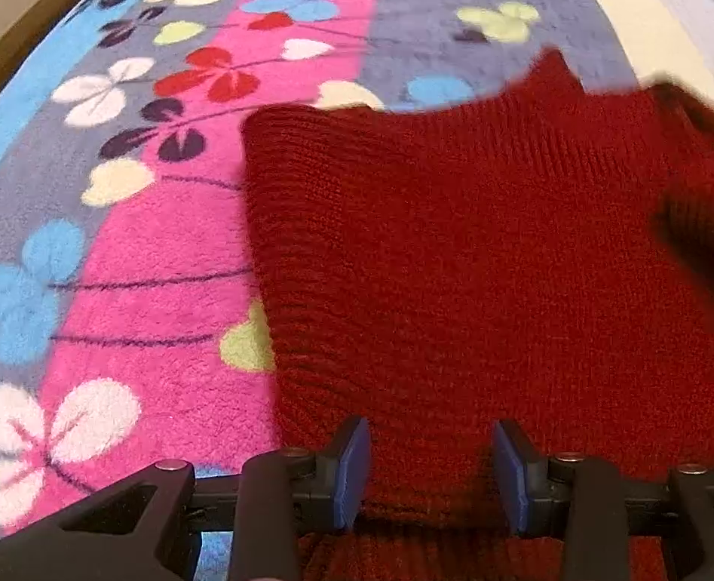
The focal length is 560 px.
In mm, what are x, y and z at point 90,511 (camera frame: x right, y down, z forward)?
(-46, 36, 82)

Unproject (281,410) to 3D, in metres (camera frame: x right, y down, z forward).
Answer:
(-0.023, 0.036, 0.168)

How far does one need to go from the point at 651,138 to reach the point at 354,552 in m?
0.273

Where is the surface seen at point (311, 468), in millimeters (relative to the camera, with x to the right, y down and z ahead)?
(-9, 33, 102)

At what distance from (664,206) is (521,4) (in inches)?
10.94

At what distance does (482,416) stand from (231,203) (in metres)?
0.158

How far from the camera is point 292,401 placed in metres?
0.169

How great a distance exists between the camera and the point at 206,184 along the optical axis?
26.9 centimetres

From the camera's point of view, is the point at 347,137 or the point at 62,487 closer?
the point at 62,487

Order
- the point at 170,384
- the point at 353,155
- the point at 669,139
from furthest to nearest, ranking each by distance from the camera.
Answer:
the point at 669,139 > the point at 353,155 > the point at 170,384

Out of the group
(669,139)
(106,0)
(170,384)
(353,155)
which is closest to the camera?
(170,384)

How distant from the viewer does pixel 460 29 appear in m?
0.381

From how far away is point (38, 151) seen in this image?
285 mm

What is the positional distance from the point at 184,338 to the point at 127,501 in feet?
0.439

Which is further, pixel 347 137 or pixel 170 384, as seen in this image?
pixel 347 137

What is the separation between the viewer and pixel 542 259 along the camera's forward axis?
0.703 ft

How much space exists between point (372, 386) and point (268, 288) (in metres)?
0.054

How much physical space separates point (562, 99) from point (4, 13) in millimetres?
1521

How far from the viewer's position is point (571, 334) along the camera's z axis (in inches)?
7.39

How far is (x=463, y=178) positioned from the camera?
0.239 meters

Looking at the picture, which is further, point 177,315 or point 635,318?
point 177,315

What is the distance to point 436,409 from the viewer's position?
0.559ft

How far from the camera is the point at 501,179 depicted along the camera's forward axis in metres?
0.243
